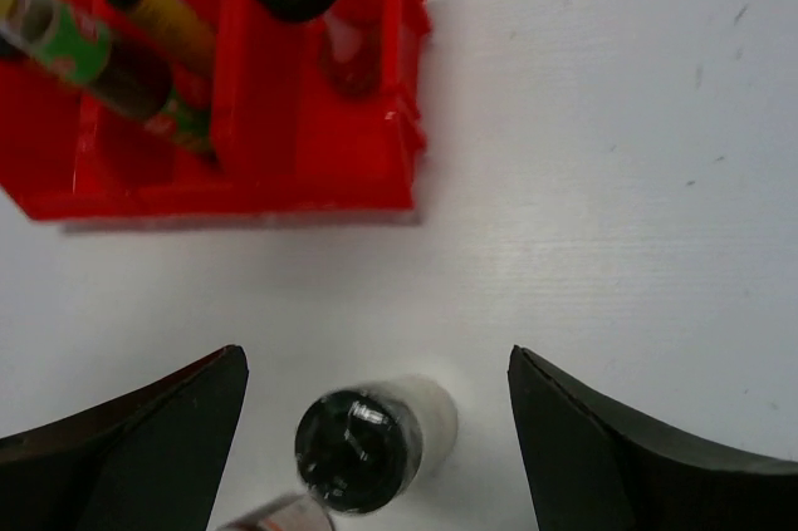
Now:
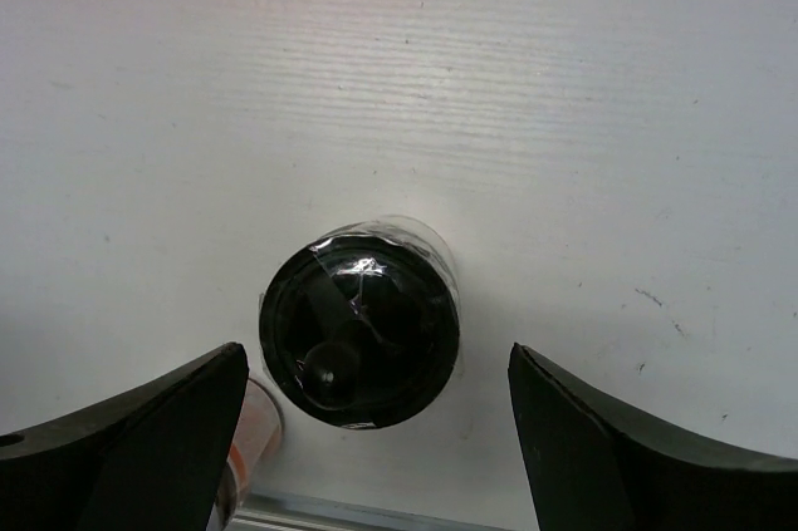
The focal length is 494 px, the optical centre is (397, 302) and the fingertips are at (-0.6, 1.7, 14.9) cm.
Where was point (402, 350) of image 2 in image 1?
[373, 462]
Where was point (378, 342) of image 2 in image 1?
[361, 456]
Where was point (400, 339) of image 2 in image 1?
[373, 454]
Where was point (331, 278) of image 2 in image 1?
[334, 416]
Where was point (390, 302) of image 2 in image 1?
[370, 431]
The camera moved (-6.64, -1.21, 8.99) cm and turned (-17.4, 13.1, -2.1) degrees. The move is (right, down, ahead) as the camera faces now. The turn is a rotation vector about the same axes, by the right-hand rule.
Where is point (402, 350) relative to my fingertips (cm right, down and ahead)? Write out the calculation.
In image 1: (373, 462)
Lens distortion: small
Corrected for the turn = (373, 462) rotated by (17.4, -13.1, 2.1) degrees = (257, 306)
Parallax in x = 257 - 402 = -145 px
Pixels from centre = 257 - 397 = -140 px
Depth = (focal length × move right - pixels from centre × move ahead) / parallax = (494 × (-6.64) - (-140) × 8.99) / (-145) = (-3280.16 - (-1258.6)) / (-145) = -2021.56 / (-145) = 13.9 cm
Right of the camera = (x - centre x) × depth / focal length = (402 - 397) × 13.9 / 494 = 0.1 cm
Down from the camera = (y - centre y) × depth / focal length = (350 - 302) × 13.9 / 494 = 1.4 cm
From the fingertips = (right, down, depth) - fingertips = (0.1, 1.4, 13.9) - (-0.6, 1.7, 14.9) = (0.7, -0.3, -1.0) cm
Is that point where the fingertips would close? yes
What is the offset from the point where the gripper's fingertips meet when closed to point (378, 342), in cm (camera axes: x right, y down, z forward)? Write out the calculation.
In image 1: (361, 456)
Lens distortion: small
Corrected for the turn = (361, 456) rotated by (17.4, -13.1, 2.1) degrees = (244, 300)
Parallax in x = 244 - 378 = -134 px
Pixels from centre = 244 - 397 = -153 px
Depth = (focal length × move right - pixels from centre × move ahead) / parallax = (494 × (-6.64) - (-153) × 8.99) / (-134) = (-3280.16 - (-1375.47)) / (-134) = -1904.69 / (-134) = 14.2 cm
Right of the camera = (x - centre x) × depth / focal length = (378 - 397) × 14.2 / 494 = -0.5 cm
Down from the camera = (y - centre y) × depth / focal length = (342 - 302) × 14.2 / 494 = 1.1 cm
From the fingertips = (right, down, depth) - fingertips = (-0.5, 1.1, 14.2) - (-0.6, 1.7, 14.9) = (0.1, -0.6, -0.7) cm
Is that point where the fingertips would close? yes
